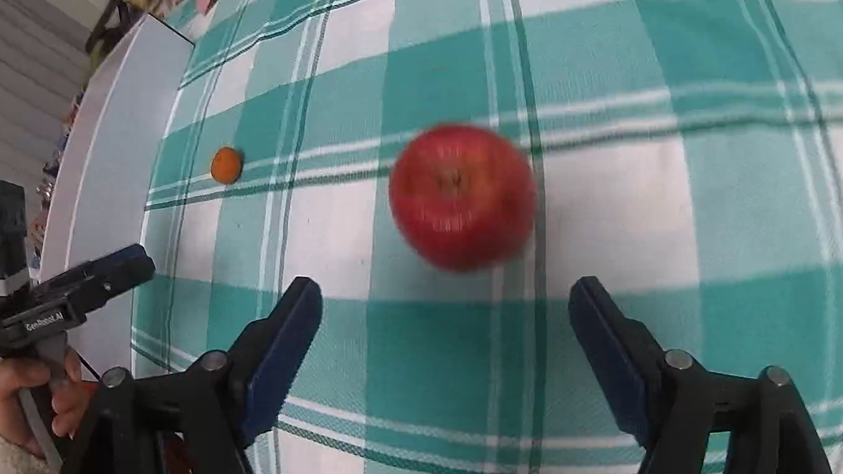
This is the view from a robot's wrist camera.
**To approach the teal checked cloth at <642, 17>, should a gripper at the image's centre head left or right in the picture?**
Right

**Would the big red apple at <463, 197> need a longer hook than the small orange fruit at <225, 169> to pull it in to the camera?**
No

